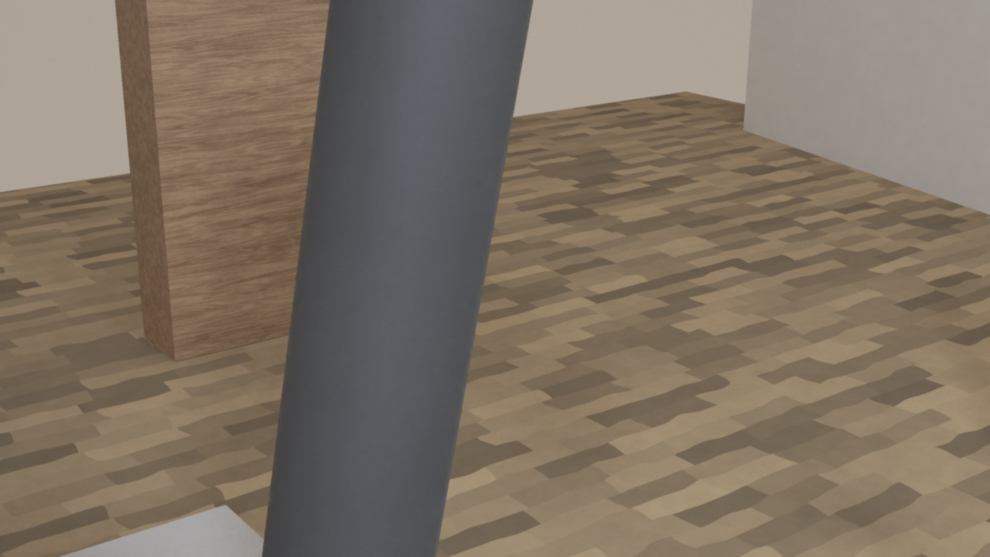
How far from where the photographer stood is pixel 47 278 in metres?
3.653

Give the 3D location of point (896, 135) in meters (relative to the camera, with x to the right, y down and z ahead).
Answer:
(1.479, -0.526, 4.718)

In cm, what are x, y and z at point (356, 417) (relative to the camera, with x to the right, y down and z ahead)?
(-4.9, 4.9, 44.9)

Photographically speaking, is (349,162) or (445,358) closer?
(349,162)

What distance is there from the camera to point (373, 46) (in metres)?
0.409

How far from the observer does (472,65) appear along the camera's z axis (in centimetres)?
41.2

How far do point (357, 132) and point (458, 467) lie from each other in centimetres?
218.7

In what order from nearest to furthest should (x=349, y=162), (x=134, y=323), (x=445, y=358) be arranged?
(x=349, y=162) < (x=445, y=358) < (x=134, y=323)

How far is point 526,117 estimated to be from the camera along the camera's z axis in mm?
5815

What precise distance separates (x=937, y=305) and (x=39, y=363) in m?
2.341

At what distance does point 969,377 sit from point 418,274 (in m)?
2.833

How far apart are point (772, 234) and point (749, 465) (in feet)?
5.417

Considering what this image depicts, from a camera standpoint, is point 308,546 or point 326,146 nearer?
point 326,146

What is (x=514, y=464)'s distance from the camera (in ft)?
8.461

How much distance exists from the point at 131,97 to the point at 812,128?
3.057m

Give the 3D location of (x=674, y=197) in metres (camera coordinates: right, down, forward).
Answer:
(0.636, -0.286, 4.526)

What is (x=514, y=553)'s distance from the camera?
7.403ft

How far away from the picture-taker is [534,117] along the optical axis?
5.832 m

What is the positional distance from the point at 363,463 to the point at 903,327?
3.076m

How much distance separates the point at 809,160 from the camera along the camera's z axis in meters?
5.070

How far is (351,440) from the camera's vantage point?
45.2 centimetres

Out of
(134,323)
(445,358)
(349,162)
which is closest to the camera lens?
(349,162)
